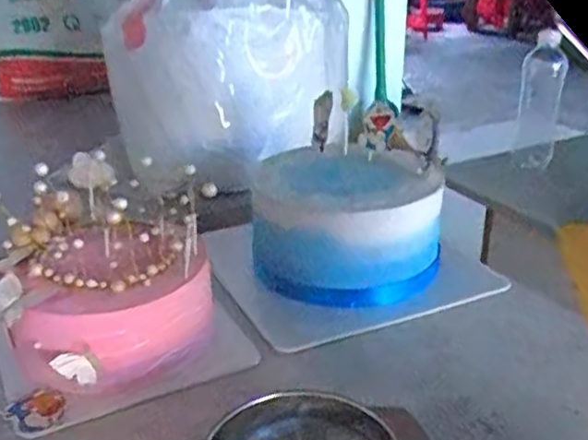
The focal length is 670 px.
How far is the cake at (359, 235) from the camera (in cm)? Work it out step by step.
Edges: (252, 222), (440, 222)
Physical size ≈ 20.4 cm
Size in pixels = 440 - 252 = 188 px
Depth = focal length × physical size / size in pixels = 670 × 20.4 / 188 = 72.7 cm
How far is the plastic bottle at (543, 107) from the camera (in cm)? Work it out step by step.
Edges: (552, 28), (526, 169)
Physical size ≈ 23.3 cm
Size in pixels = √((552 - 526)² + (169 - 28)²) = 143 px
Depth = focal length × physical size / size in pixels = 670 × 23.3 / 143 = 109.2 cm
